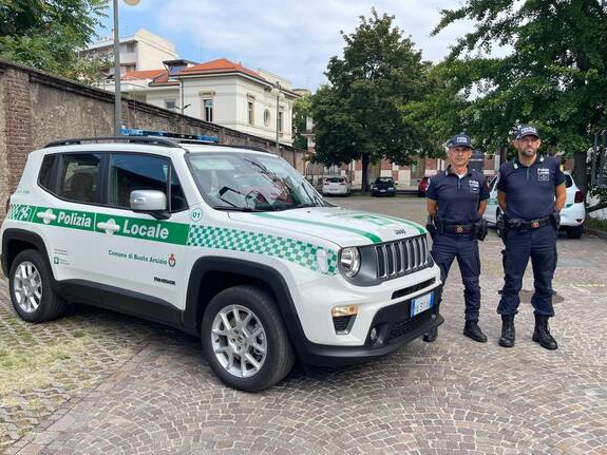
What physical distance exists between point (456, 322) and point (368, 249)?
2561 millimetres

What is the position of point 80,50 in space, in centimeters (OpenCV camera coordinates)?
(-768, -612, 1791)

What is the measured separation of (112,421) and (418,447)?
197 cm

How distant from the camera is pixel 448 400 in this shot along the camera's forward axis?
12.2 ft

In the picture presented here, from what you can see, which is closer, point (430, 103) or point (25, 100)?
point (25, 100)

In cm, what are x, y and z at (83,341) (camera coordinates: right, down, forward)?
(-208, 108, 492)

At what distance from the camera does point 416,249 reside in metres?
4.16

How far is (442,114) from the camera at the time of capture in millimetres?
15988

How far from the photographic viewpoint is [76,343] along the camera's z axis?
486cm

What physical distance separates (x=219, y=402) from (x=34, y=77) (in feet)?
35.1

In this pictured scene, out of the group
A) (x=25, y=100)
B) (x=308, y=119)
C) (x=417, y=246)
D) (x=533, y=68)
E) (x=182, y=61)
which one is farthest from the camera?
(x=308, y=119)

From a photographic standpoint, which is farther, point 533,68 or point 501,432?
point 533,68

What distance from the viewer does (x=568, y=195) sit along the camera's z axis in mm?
11931

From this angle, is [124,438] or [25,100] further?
[25,100]

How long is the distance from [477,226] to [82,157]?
382cm

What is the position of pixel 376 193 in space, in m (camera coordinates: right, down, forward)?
(5.21, -2.42, 37.15)

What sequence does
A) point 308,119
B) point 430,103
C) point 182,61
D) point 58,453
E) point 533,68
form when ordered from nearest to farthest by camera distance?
point 58,453 → point 533,68 → point 430,103 → point 182,61 → point 308,119

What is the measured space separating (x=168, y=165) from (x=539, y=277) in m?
3.50

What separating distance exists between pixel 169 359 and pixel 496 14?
46.4ft

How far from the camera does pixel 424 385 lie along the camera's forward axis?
3964 millimetres

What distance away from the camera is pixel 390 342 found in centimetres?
369

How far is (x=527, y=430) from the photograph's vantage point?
330 cm

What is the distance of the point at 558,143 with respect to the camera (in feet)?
44.8
